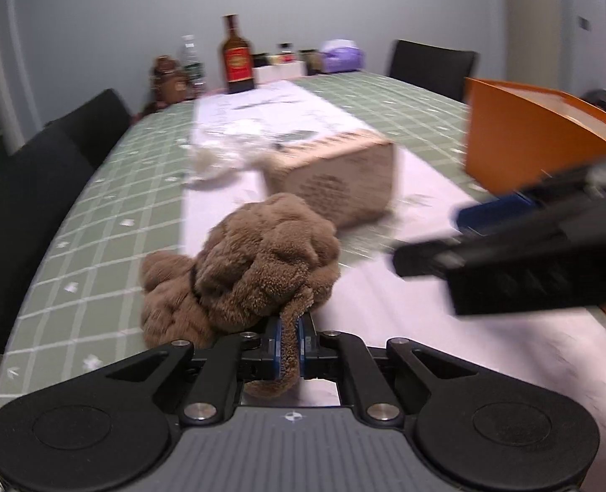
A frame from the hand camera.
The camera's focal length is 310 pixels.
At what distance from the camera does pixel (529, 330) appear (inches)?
6.7 in
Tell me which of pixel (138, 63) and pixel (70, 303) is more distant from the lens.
Pixel (138, 63)
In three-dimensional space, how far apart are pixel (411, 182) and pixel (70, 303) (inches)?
14.7 in
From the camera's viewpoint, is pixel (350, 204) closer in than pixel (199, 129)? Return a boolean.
True
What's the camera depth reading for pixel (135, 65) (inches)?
32.2 in
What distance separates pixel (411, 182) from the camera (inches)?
13.0 in
